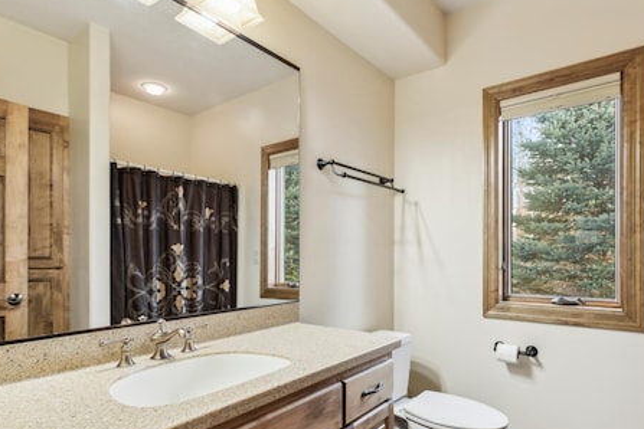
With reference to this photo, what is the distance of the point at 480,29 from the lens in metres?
2.28

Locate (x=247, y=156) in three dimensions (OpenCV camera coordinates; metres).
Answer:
(-0.31, -0.24, 1.68)

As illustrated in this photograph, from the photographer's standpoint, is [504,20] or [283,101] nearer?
[283,101]

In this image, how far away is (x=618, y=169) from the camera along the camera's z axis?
1.83 metres

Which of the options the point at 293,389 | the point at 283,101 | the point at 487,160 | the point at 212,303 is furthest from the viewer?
the point at 487,160

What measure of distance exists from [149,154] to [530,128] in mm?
1907

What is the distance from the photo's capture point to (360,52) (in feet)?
7.52

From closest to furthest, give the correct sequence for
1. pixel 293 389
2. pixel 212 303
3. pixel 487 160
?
1. pixel 293 389
2. pixel 212 303
3. pixel 487 160

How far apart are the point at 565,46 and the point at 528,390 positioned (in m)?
1.76

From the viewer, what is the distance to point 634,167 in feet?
5.71

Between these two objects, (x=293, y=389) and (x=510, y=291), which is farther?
(x=510, y=291)

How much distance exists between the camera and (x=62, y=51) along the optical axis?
1.17 metres

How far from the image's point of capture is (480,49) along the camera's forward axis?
2.27m

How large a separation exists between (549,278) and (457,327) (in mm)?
558

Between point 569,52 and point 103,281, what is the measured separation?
2.28 meters

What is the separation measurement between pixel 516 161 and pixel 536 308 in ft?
2.66

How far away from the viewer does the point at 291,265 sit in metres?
1.77

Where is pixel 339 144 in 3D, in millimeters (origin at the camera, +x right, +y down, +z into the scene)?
(97, -358, 2099)

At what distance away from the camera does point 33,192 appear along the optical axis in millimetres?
1079

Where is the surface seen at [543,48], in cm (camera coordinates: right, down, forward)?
(115, -85, 205)

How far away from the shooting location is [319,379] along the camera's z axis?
1.02 metres

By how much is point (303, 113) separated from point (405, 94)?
0.94 metres
